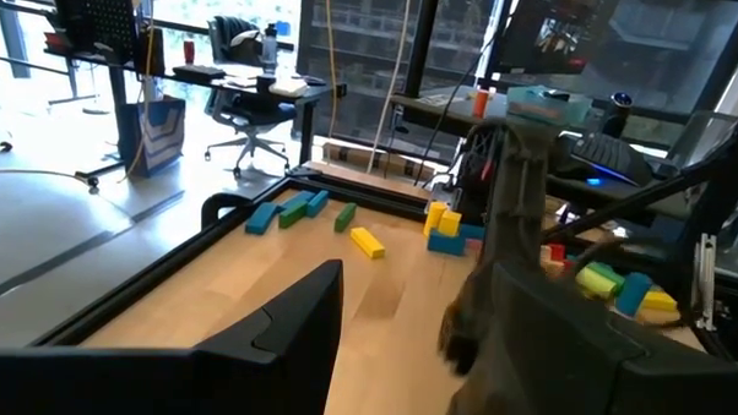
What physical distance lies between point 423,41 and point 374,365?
0.926 m

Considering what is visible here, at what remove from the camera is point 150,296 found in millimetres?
465

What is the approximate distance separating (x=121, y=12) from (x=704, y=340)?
245.7 centimetres

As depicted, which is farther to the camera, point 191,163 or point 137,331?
point 191,163

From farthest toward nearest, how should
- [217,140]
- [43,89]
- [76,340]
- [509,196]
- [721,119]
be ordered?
1. [43,89]
2. [217,140]
3. [721,119]
4. [76,340]
5. [509,196]

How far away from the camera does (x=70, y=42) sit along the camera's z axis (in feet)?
6.678

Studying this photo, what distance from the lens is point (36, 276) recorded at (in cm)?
166.1

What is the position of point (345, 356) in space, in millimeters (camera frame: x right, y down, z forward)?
(-26, 162, 427)

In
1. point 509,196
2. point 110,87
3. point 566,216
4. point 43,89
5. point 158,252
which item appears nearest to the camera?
point 509,196

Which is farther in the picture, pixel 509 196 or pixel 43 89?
pixel 43 89

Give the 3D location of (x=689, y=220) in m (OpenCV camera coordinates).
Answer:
(0.520, 0.022, 0.632)

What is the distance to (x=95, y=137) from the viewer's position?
304.4 cm

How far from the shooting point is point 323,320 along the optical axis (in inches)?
3.20

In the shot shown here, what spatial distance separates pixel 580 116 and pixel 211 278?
1127mm

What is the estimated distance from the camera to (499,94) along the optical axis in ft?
3.984

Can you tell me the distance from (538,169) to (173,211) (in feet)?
7.743

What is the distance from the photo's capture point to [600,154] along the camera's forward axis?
3.361 ft

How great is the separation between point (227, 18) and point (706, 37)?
3.276 m

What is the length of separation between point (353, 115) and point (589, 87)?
1.830 meters

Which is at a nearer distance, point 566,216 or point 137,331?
point 137,331

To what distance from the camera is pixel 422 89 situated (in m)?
1.208

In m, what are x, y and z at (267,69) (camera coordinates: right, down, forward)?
(-0.633, -0.869, 2.498)

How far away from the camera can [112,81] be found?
95.47 inches
